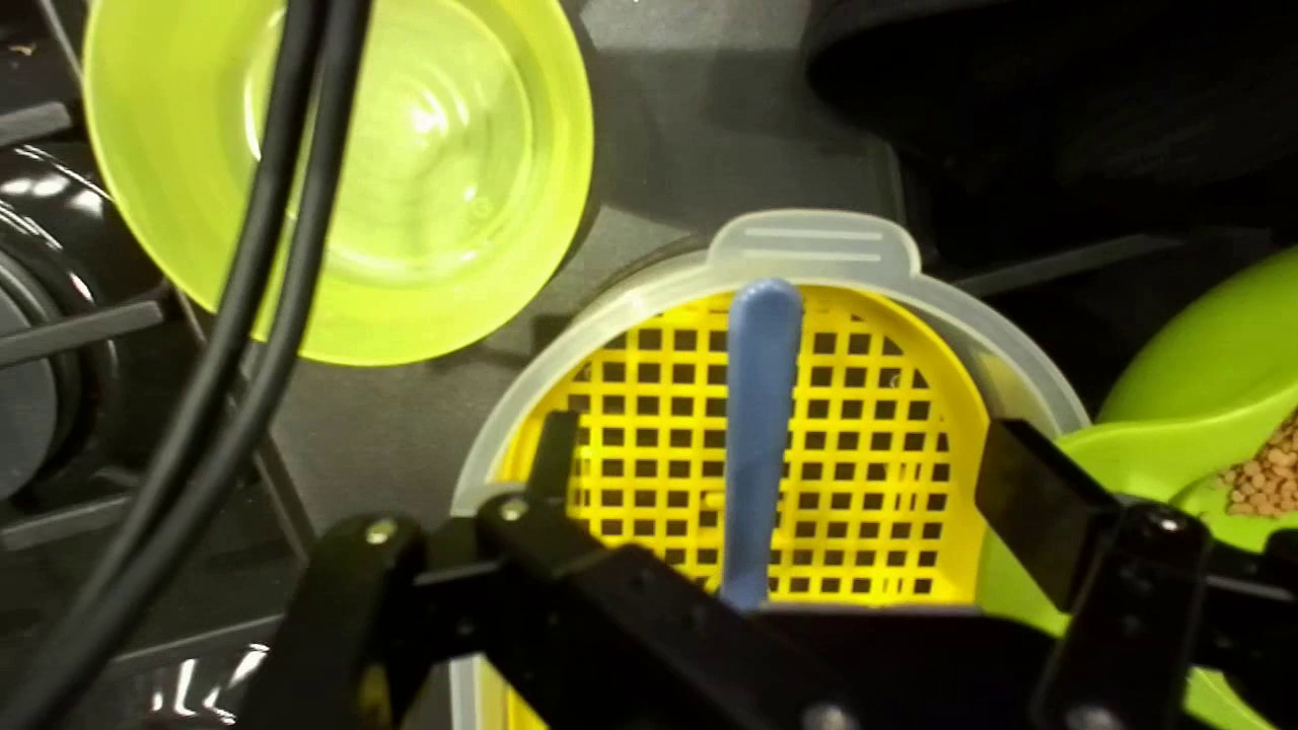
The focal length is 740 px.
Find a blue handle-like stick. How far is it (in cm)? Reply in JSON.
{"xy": [761, 425], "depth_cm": 19.2}
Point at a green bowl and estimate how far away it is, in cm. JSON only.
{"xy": [1185, 375], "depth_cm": 19.1}
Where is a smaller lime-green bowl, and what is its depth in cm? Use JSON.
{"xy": [406, 152], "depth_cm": 22.8}
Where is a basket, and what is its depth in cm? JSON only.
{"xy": [649, 436], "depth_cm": 24.5}
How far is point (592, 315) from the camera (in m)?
0.180
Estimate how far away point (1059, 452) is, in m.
0.139
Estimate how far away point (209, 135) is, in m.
0.214
